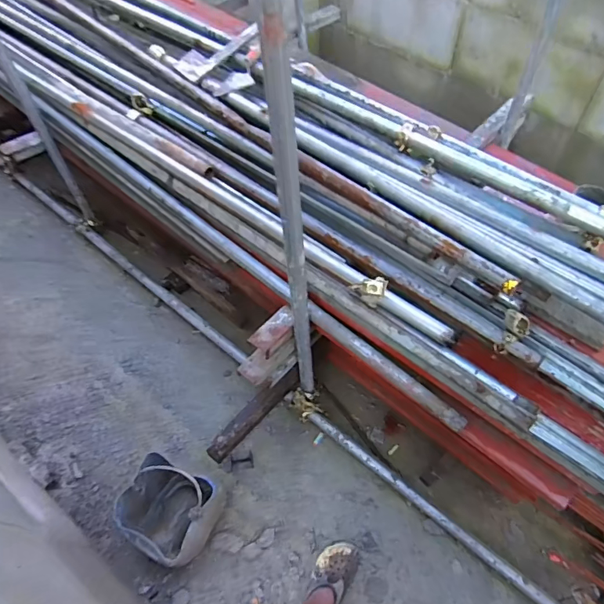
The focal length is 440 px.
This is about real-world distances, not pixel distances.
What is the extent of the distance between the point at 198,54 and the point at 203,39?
13.2 centimetres

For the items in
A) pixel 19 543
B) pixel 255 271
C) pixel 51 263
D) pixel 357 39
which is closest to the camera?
pixel 19 543

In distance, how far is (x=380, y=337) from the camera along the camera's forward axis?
121.9cm

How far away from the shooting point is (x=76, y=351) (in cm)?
189.3

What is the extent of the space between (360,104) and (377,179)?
0.31 metres

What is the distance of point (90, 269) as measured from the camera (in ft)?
6.84

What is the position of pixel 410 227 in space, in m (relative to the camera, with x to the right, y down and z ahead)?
(0.293, -0.190, 1.147)

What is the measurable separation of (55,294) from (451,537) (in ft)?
6.17

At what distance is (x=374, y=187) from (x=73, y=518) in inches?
56.43

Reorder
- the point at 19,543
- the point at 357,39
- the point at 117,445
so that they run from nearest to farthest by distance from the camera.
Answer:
the point at 19,543, the point at 117,445, the point at 357,39

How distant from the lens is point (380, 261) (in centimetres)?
125.5

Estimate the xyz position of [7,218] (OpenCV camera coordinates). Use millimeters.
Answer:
(-1341, -366, 2254)

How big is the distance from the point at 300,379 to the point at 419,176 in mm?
775

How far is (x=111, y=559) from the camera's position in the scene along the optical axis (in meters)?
1.42

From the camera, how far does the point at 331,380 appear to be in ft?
5.55

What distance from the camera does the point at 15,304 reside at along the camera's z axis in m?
2.02

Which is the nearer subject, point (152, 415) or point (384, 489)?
point (384, 489)

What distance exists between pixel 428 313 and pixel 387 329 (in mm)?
121

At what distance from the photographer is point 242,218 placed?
4.703ft

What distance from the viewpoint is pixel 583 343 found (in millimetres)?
1219

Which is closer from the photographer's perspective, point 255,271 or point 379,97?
point 255,271

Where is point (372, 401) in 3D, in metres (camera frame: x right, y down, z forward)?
(0.283, 0.395, 1.651)

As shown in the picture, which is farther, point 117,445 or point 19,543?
point 117,445
